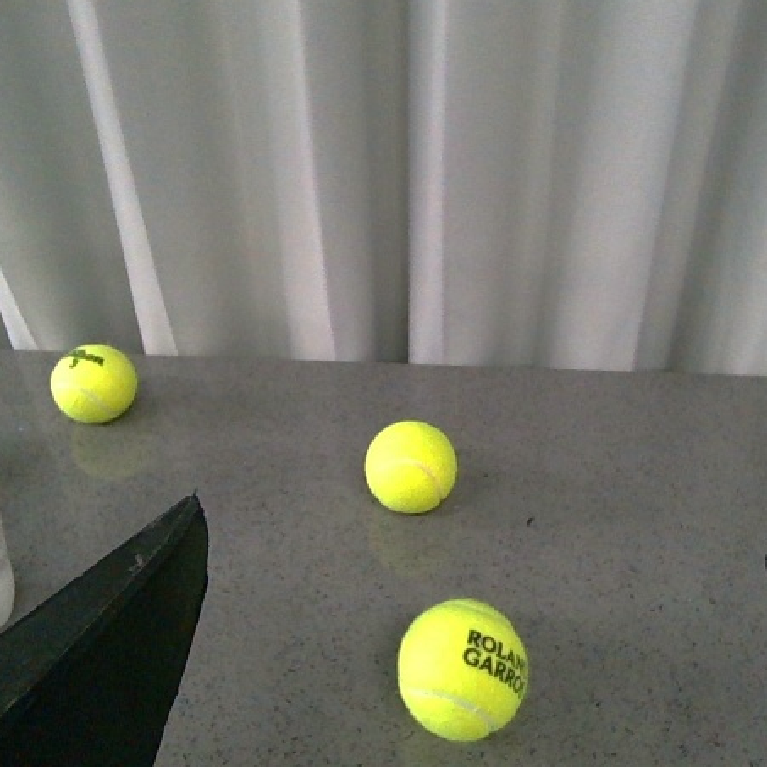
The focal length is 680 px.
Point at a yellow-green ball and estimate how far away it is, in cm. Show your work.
Position in the image: (464, 673)
Edges: (431, 608), (493, 732)
Apparent size = √((493 − 431)² + (732 − 608)²) = 139 px
Actual size ≈ 6.5 cm
Distance = focal length × actual size / apparent size = 680 × 6.5 / 139 = 31.8 cm
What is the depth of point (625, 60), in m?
0.547
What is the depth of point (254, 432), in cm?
59.7
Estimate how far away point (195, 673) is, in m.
0.387
